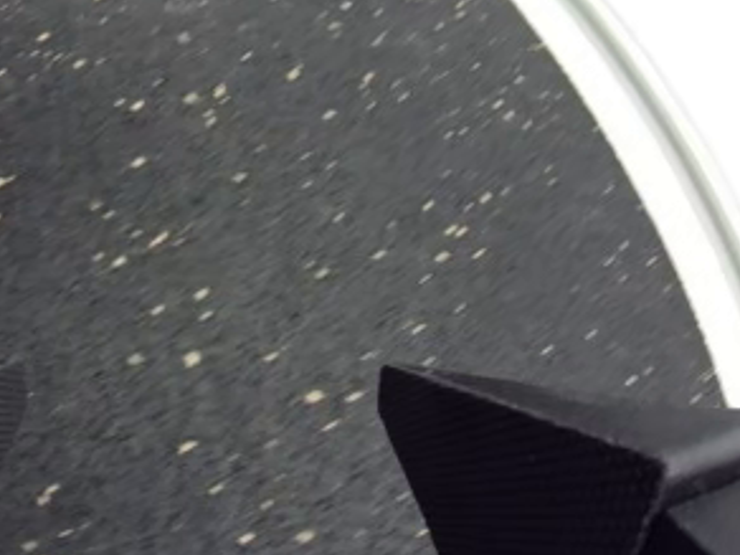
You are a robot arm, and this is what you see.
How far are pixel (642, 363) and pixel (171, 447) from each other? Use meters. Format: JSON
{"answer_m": 0.292}
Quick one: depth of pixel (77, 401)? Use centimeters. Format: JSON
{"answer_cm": 22.6}
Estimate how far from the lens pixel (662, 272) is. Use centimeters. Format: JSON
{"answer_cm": 39.2}
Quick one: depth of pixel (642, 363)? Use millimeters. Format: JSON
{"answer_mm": 350}
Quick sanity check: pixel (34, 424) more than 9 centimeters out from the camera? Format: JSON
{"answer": true}
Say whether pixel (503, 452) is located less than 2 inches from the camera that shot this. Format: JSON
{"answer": false}
